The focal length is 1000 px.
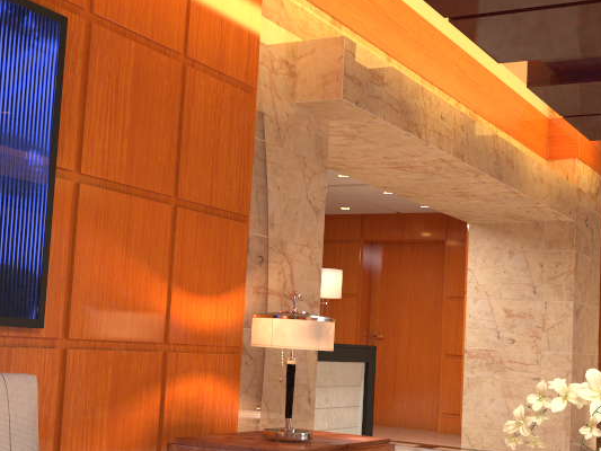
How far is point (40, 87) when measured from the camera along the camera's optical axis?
14.7ft

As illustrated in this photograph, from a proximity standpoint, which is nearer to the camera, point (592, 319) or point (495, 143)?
point (495, 143)

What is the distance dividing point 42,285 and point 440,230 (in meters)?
10.1

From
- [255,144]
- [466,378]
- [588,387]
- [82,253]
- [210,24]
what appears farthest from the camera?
[466,378]

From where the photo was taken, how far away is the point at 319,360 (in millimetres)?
10249

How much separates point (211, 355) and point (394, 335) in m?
9.11

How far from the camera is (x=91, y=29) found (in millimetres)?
4884

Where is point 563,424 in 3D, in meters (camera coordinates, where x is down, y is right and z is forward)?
(2.31, 3.04, 11.66)

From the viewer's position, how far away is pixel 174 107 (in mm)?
5473

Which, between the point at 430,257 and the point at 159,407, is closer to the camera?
the point at 159,407

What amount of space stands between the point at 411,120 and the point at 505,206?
373cm

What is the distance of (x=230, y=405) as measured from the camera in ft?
19.5

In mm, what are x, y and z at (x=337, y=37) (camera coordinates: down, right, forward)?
(-1241, 244, 6647)

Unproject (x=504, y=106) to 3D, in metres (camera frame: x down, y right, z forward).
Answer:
(-1.26, 2.15, 10.68)

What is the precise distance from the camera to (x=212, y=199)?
5.79 m

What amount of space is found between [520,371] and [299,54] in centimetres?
651

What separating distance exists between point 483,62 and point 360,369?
143 inches

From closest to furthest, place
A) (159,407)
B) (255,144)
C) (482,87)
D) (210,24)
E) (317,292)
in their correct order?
(159,407) → (210,24) → (255,144) → (317,292) → (482,87)

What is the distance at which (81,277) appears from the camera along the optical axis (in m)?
4.80

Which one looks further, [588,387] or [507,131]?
[507,131]

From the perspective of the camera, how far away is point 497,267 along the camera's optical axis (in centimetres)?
1228

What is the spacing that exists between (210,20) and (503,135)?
5592mm

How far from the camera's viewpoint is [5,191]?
169 inches
